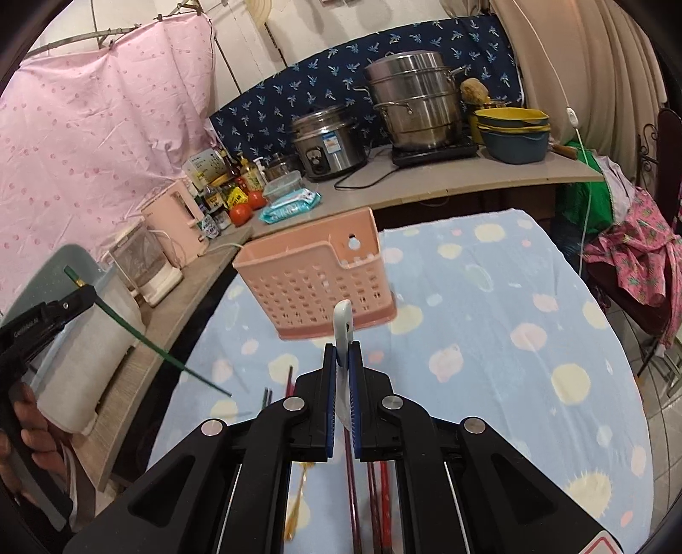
- I want the one farther from the camera, point x=518, y=422 or point x=423, y=216.
- point x=423, y=216
- quick q: point x=524, y=96 under 50cm from the cam? Yes or no?
- no
- Which of point x=140, y=324 and point x=283, y=185 is at the front, depth-wise?
- point x=140, y=324
